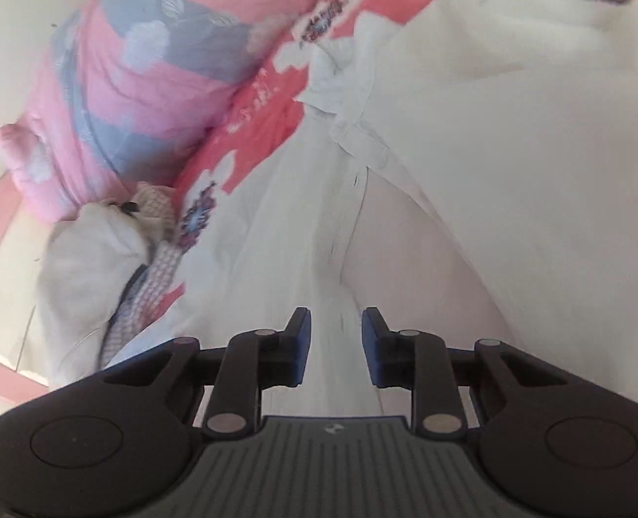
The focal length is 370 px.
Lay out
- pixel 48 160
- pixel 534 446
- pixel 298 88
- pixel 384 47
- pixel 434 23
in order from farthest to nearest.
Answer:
pixel 48 160
pixel 298 88
pixel 384 47
pixel 434 23
pixel 534 446

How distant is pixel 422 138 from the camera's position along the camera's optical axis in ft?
0.764

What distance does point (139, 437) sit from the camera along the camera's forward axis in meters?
0.051

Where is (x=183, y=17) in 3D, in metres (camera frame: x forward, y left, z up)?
(0.569, 0.273, 0.465)

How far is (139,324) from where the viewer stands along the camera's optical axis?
1.801ft

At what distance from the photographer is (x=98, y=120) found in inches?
25.53

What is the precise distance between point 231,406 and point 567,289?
0.432 ft

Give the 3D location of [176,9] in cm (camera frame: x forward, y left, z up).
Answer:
(55.9, 28.9, 48.4)

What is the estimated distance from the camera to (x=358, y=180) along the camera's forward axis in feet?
0.885

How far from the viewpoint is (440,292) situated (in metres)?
0.176

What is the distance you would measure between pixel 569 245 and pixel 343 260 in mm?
146

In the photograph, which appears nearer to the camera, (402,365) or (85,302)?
(402,365)

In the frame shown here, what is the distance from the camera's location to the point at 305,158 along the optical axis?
34.0cm

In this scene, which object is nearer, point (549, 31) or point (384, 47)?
point (549, 31)

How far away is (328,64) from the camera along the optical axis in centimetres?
35.6

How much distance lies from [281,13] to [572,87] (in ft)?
2.191

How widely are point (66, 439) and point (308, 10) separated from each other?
0.812 meters

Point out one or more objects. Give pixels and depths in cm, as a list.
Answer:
- collar (333, 72): 35.6 cm
